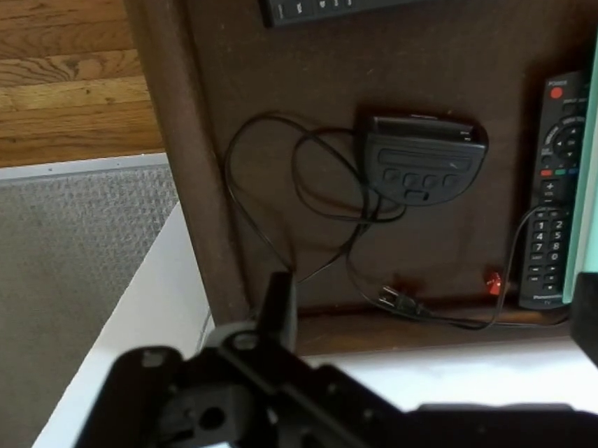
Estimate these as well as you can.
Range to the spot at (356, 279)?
Around 49.0 cm.

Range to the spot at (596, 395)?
Around 44.4 cm.

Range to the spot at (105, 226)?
Around 124.5 cm.

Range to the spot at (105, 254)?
Around 128.1 cm.

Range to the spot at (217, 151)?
Around 42.6 cm.

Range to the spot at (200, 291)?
Around 67.0 cm.

